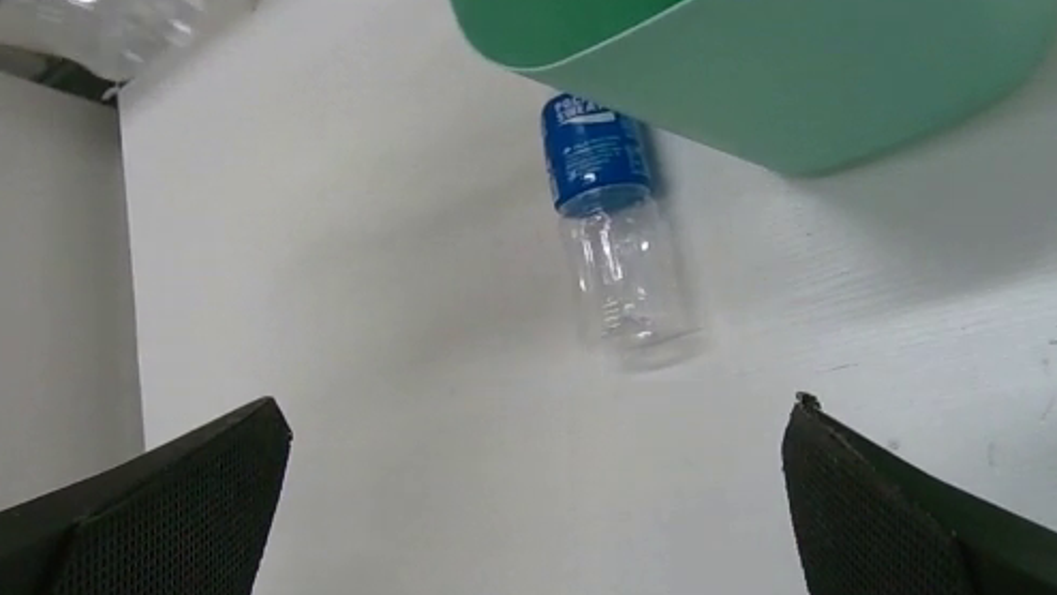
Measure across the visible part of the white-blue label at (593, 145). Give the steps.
Real size ≈ 6.3 cm
Opposite edges: (547, 155), (643, 135)
Size in pixels = √((643 − 547)² + (155 − 135)²) = 98 px
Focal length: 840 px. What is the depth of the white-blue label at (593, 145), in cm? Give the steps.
Depth = focal length × real size ÷ size in pixels = 840 × 6.3 ÷ 98 = 54.0 cm
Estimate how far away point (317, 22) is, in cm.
78.2
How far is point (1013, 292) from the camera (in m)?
0.43
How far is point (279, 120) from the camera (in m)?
0.81
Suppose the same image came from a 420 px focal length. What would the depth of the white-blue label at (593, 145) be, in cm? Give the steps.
Depth = focal length × real size ÷ size in pixels = 420 × 6.3 ÷ 98 = 27.0 cm
